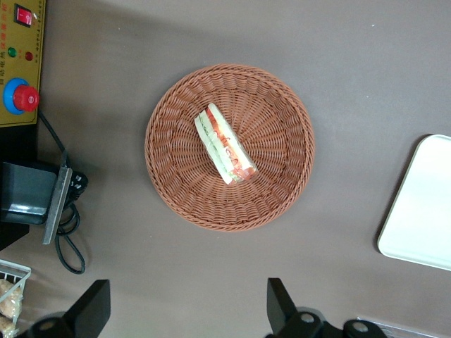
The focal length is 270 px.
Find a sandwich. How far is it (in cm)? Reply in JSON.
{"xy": [223, 144], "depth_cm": 42.8}
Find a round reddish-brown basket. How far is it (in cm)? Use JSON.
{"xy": [282, 190], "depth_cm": 51.5}
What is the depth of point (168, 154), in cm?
50.8
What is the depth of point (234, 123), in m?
0.49
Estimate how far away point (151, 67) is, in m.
0.49
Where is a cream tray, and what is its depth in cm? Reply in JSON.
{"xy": [422, 210], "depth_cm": 55.3}
